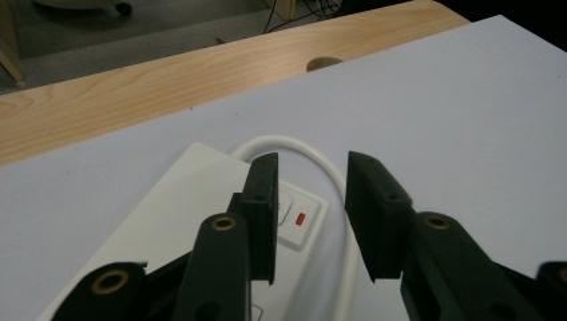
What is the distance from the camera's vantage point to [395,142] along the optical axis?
0.21 metres

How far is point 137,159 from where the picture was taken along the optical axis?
184mm

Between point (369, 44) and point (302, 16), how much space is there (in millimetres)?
1330

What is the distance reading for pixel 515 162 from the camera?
0.708 feet

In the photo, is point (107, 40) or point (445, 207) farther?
point (107, 40)

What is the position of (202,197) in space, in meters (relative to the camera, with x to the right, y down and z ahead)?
(-0.041, 0.018, 0.146)

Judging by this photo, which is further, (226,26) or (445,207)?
(226,26)

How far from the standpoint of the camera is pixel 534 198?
0.649 ft

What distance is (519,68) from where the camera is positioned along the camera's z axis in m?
0.29

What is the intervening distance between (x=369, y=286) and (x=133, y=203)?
139mm

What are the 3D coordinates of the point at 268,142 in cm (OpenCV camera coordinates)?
(-1.0, -1.2, 19.3)

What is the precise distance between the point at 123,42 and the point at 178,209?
1430mm

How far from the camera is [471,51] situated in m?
0.30

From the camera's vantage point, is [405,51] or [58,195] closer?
[58,195]

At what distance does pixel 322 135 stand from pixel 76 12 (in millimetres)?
1696

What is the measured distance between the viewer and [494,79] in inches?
10.87

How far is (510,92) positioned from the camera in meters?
0.27

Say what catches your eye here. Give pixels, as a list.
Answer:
- cable (294,142)
